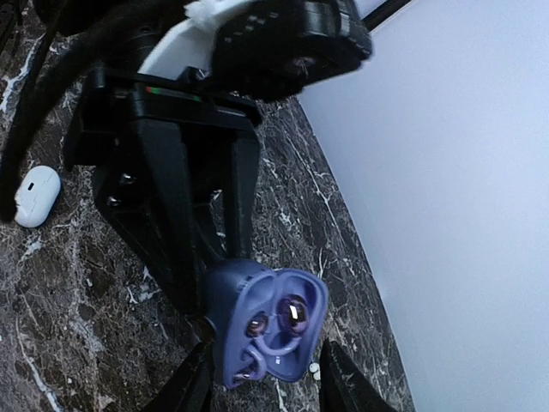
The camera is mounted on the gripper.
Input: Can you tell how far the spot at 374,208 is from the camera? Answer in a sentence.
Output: I'd estimate 0.669 m.
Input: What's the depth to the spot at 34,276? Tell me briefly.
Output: Around 0.204 m.
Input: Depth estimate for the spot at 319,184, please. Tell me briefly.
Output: Somewhere near 0.642 m.
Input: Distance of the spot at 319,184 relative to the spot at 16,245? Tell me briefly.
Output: Approximately 0.567 m.
